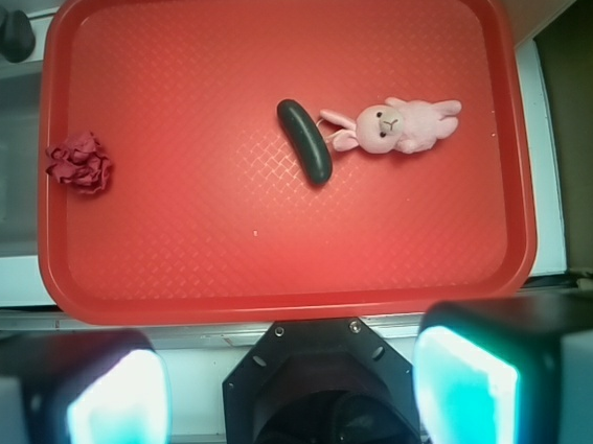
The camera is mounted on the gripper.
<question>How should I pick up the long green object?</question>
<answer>Grip it gently across its middle.</answer>
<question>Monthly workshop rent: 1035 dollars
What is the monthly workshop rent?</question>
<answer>The monthly workshop rent is 1035 dollars.</answer>
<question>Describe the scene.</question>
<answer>A red tray holds a pink plush bunny, a dark green cucumber-like object and a crumpled dark red item. The bunny and the green object are close together, while the crumpled item is near the left edge. Black gripper parts show at the bottom of the view.</answer>
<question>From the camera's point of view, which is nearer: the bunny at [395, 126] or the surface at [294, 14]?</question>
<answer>the bunny at [395, 126]</answer>
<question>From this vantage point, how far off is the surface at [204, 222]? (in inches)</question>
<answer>roughly 11.3 inches</answer>
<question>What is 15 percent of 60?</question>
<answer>It is 9.</answer>
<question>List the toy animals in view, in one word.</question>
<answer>Bunny</answer>
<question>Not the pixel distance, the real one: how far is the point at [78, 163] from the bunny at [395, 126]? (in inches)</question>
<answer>roughly 10.1 inches</answer>
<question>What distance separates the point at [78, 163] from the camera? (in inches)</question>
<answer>roughly 10.8 inches</answer>
